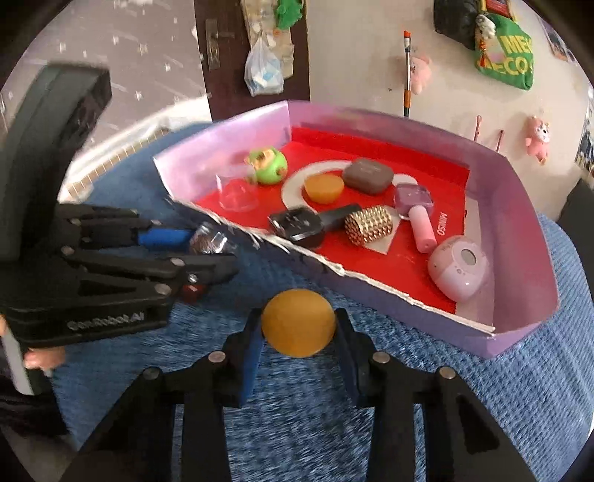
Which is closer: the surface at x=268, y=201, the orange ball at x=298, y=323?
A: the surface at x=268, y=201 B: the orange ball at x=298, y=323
B

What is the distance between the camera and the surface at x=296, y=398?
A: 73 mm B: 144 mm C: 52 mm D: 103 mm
D

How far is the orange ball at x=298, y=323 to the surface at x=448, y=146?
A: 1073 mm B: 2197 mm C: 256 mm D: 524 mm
C

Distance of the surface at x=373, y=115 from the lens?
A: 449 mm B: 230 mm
B

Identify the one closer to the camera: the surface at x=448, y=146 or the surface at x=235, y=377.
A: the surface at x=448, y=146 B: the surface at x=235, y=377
B

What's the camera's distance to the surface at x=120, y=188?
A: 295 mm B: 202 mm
A

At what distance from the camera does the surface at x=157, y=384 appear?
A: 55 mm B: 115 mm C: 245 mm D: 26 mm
A

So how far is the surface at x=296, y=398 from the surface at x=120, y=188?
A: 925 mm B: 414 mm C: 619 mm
B

